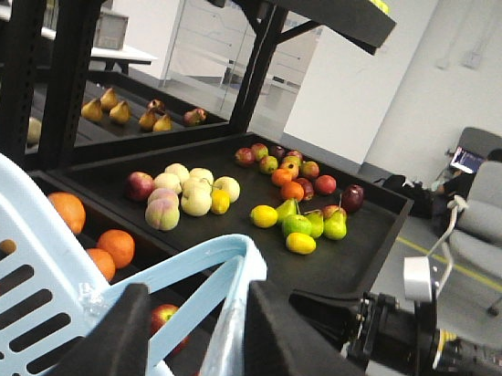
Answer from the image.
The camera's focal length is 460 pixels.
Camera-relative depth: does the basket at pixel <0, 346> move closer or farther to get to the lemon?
farther

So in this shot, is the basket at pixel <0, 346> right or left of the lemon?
left

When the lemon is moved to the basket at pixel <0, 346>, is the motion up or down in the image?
down

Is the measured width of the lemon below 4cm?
no

